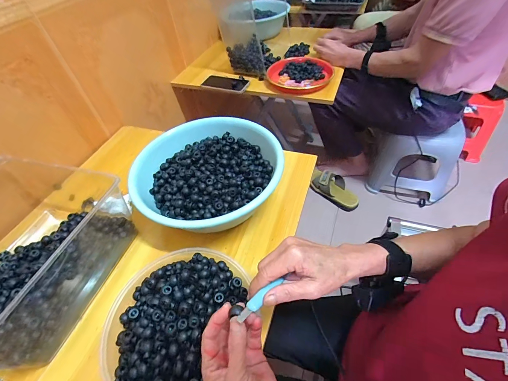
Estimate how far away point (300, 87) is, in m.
0.85
